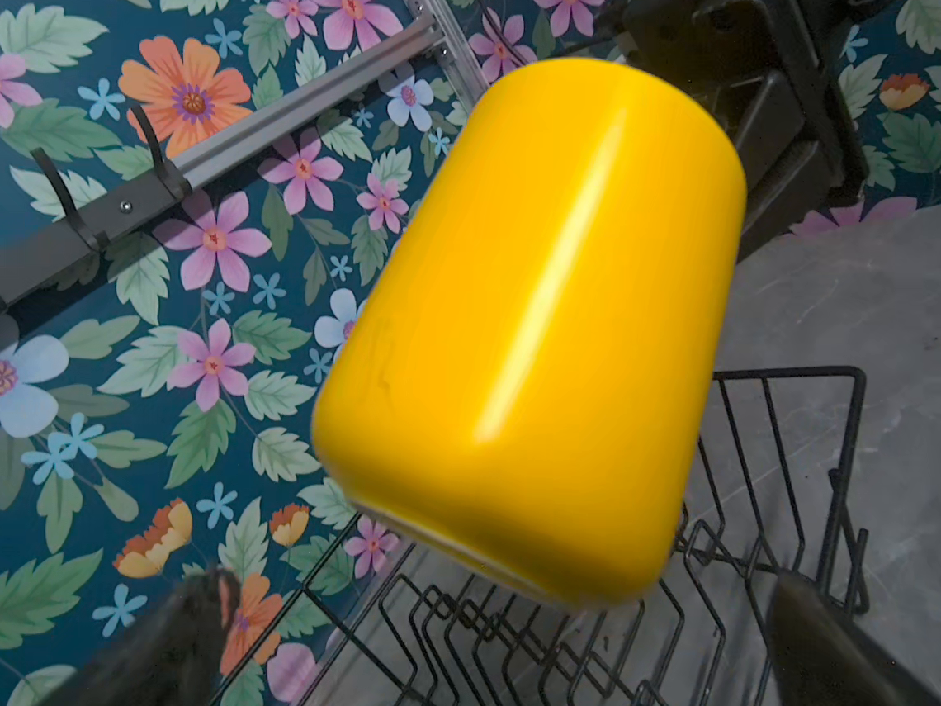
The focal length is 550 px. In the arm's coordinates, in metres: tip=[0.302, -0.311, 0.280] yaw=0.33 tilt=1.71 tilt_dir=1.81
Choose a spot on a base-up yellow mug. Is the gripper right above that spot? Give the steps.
Base-up yellow mug: pixel (507, 420)
Spot straight below the gripper: (489, 612)
Offset right in the image ≈ 0.018 m
Offset up in the image ≈ 0.009 m
Image right, in the arm's axes = (cos(yaw), sin(yaw)) = (cos(0.33), sin(0.33)) = (0.946, 0.324)
Image up, in the arm's axes = (-sin(yaw), cos(yaw)) = (-0.324, 0.946)
Move = offset right × image right + offset up × image up = 0.018 × (0.946, 0.324) + 0.009 × (-0.324, 0.946) = (0.014, 0.014) m
New position = tip + move = (0.302, -0.311) + (0.014, 0.014) = (0.316, -0.297) m
Length of the move = √(0.014² + 0.014²) = 0.01980 m
Lined up (within 0.02 m)? 0.01980 < 0.02, so yes
